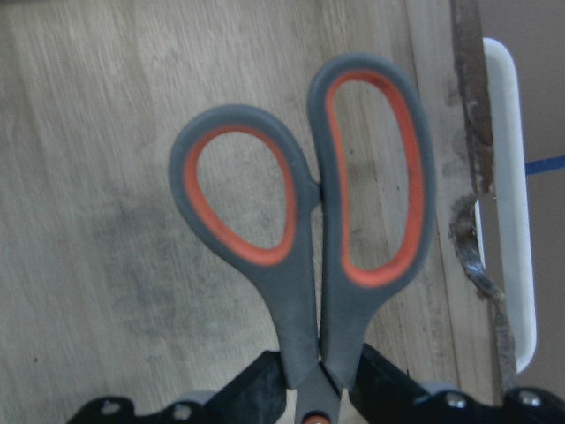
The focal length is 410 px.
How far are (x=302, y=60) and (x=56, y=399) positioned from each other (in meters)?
0.206

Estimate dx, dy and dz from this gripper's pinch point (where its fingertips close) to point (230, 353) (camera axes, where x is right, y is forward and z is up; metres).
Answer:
(-0.040, 0.055, -0.016)

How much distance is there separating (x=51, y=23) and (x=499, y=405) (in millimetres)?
213

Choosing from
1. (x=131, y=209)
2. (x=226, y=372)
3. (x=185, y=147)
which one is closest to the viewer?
(x=185, y=147)

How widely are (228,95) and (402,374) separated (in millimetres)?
140

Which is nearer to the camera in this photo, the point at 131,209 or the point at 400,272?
the point at 400,272

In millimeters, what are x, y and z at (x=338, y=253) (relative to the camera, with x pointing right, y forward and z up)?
(17, 128, -12)

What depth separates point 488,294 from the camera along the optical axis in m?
0.166

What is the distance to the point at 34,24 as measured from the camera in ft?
0.568

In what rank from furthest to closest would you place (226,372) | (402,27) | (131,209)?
(226,372) > (131,209) > (402,27)

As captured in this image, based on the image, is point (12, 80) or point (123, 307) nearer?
point (12, 80)

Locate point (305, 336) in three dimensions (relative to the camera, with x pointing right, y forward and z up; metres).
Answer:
(0.007, 0.133, -0.040)

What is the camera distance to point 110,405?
10.0cm

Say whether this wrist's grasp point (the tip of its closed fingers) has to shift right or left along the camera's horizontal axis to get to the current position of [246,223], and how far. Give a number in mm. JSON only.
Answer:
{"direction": "left", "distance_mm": 31}

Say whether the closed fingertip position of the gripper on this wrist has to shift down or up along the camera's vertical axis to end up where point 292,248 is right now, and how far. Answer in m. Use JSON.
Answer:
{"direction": "up", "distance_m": 0.047}

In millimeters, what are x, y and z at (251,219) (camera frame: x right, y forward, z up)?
(-16, 206, -3)

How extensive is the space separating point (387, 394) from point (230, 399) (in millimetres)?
44

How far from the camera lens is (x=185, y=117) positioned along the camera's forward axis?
0.628 ft

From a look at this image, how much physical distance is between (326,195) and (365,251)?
0.340 feet

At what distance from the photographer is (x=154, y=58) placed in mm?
185

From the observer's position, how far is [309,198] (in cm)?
12.5

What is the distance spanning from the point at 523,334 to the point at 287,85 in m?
0.172

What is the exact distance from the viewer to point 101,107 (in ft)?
0.603

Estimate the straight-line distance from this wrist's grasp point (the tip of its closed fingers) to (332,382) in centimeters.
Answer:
2.2

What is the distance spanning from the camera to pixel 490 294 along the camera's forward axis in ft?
0.543

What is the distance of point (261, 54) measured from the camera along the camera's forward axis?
0.637ft

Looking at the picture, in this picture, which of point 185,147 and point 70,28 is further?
point 70,28
